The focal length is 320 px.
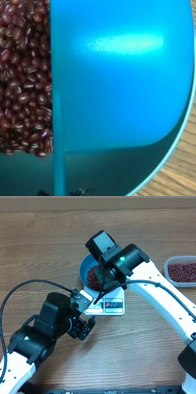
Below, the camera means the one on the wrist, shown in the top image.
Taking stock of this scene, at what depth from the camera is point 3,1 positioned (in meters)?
0.200

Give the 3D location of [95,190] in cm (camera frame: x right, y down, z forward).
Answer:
(-0.1, 5.2, 18.0)

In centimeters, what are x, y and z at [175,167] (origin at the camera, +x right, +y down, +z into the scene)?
(6.8, 6.1, 28.8)

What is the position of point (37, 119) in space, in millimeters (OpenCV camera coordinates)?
(-39, 14, 202)

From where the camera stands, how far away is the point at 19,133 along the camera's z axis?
202 millimetres

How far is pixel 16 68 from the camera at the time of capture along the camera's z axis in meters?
0.191

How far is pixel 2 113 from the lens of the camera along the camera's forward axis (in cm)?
19.5

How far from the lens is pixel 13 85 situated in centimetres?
19.2

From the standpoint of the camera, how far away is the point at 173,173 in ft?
0.945

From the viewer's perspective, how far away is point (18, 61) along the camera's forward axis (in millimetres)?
190

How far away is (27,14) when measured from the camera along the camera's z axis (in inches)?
7.76

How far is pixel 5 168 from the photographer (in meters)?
0.196
